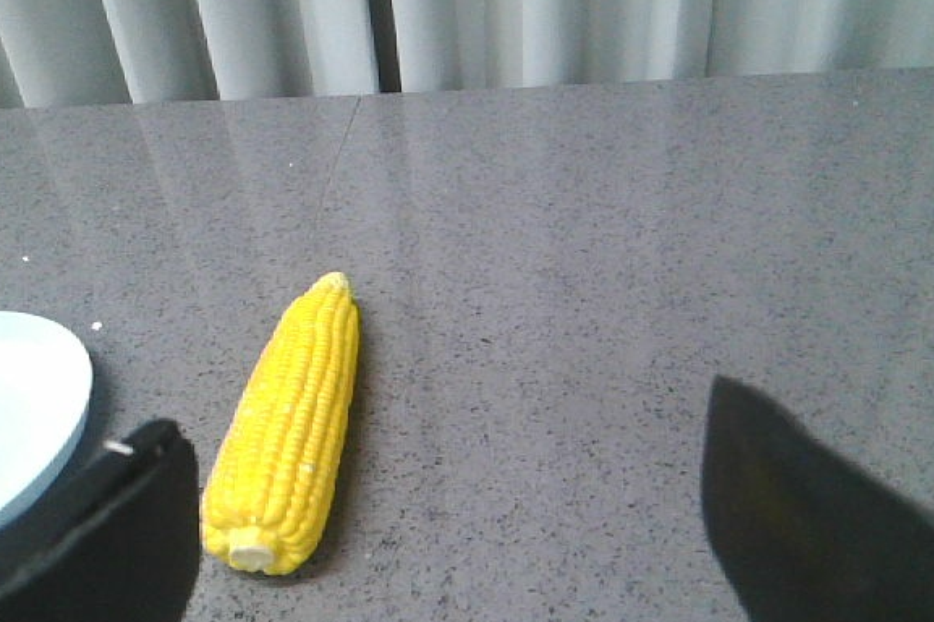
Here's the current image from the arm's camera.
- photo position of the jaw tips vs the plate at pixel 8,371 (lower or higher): lower
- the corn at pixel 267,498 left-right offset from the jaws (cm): left: 7.0
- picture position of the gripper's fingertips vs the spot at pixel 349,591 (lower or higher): higher
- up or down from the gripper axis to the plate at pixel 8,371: down
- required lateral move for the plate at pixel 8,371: left
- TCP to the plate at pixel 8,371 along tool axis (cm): 28.8
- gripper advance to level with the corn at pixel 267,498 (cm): 15.7
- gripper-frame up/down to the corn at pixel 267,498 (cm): down: 12.6
